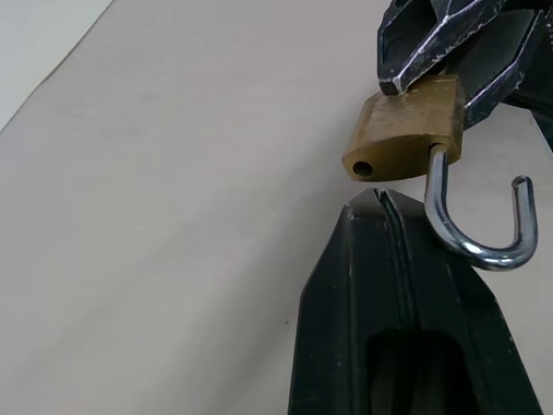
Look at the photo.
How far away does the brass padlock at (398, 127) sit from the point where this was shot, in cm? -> 8.5
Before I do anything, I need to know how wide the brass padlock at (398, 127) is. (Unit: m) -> 0.024
